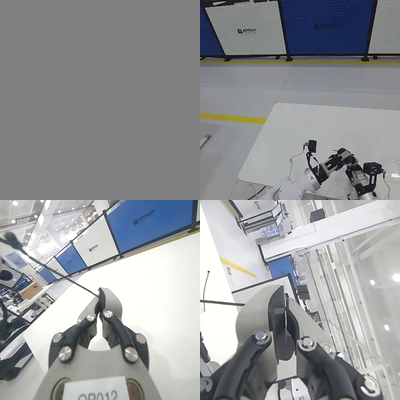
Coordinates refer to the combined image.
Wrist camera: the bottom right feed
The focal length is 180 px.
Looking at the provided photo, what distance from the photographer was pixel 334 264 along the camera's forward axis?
492.5 centimetres

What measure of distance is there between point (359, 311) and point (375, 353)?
44.56 inches

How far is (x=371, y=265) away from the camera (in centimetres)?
391.8

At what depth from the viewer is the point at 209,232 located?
0.553 metres

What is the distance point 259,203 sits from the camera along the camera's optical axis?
3125mm

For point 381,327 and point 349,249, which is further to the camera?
point 349,249

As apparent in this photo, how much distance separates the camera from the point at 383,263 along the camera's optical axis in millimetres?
3540

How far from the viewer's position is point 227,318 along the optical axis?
501 millimetres

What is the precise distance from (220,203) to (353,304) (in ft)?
13.180

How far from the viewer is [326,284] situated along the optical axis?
4955 millimetres

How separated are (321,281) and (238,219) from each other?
2754mm

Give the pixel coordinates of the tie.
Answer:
(223,303)

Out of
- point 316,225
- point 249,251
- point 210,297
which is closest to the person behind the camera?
point 210,297

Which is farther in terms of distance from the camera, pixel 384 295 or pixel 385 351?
pixel 385 351

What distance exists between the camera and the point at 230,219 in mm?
2656

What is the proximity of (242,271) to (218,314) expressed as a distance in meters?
2.284

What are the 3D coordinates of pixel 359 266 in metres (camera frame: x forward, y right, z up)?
(4.410, 1.465, 0.832)

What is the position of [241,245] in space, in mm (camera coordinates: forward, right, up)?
(2924, -1045, 962)
